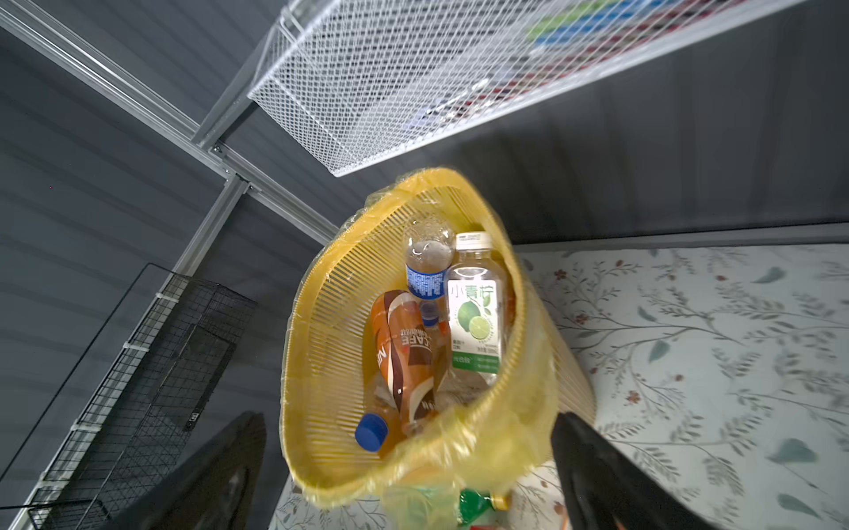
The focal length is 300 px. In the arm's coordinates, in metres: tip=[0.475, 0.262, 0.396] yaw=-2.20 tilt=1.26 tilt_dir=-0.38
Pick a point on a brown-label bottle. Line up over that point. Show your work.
Brown-label bottle: at (403, 353)
Where the gripper would land: (620, 498)
Gap right in the picture ~ -0.114 m
Gap up in the picture ~ 0.104 m
Picture right, in the arm's axes = (cos(yaw), sin(yaw)) = (cos(-2.20), sin(-2.20)) = (-0.589, -0.808)
Picture up, in the arm's axes = (-sin(yaw), cos(yaw)) = (0.808, -0.589)
Move = gap right * picture right + gap up * picture up = -0.114 * (-0.589, -0.808) + 0.104 * (0.808, -0.589) = (0.151, 0.031) m
New position = tip + move = (0.475, 0.262) + (0.151, 0.031) = (0.626, 0.293) m
Distance to move = sqrt(0.151**2 + 0.031**2) = 0.154 m
Lined up before moving (within 0.02 m)? 0.154 >= 0.02, so no
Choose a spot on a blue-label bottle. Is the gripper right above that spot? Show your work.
Blue-label bottle: at (425, 271)
Where the gripper would land: (620, 498)
Gap right in the picture ~ -0.081 m
Gap up in the picture ~ 0.186 m
Picture right, in the arm's axes = (cos(yaw), sin(yaw)) = (cos(-2.20), sin(-2.20)) = (-0.589, -0.808)
Picture up, in the arm's axes = (-sin(yaw), cos(yaw)) = (0.808, -0.589)
Move = gap right * picture right + gap up * picture up = -0.081 * (-0.589, -0.808) + 0.186 * (0.808, -0.589) = (0.198, -0.044) m
New position = tip + move = (0.475, 0.262) + (0.198, -0.044) = (0.673, 0.218) m
Distance to move = sqrt(0.198**2 + (-0.044)**2) = 0.203 m
Lined up (within 0.02 m)? 0.203 >= 0.02, so no
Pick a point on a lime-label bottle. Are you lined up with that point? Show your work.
Lime-label bottle: at (475, 312)
Where the gripper would land: (620, 498)
Gap right in the picture ~ -0.046 m
Gap up in the picture ~ 0.142 m
Picture right, in the arm's axes = (cos(yaw), sin(yaw)) = (cos(-2.20), sin(-2.20)) = (-0.589, -0.808)
Picture up, in the arm's axes = (-sin(yaw), cos(yaw)) = (0.808, -0.589)
Move = gap right * picture right + gap up * picture up = -0.046 * (-0.589, -0.808) + 0.142 * (0.808, -0.589) = (0.142, -0.046) m
New position = tip + move = (0.475, 0.262) + (0.142, -0.046) = (0.617, 0.216) m
Distance to move = sqrt(0.142**2 + (-0.046)**2) = 0.149 m
Lined up (within 0.02 m)? 0.149 >= 0.02, so no
